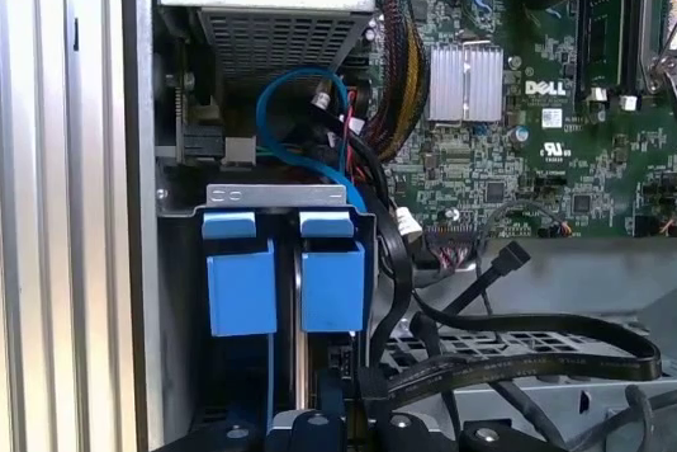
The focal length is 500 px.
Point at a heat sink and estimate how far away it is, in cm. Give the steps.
Location: (464, 83)
Opposite edges: (464, 43), (464, 121)
Size in the image = 121 - 43 = 78 px
Real size ≈ 4.4 cm
Depth = focal length · real size / size in the image = 500 · 4.4 / 78 = 28.2 cm
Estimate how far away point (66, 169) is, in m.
0.298
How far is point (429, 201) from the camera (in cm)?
30.2
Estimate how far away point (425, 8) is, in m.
0.290
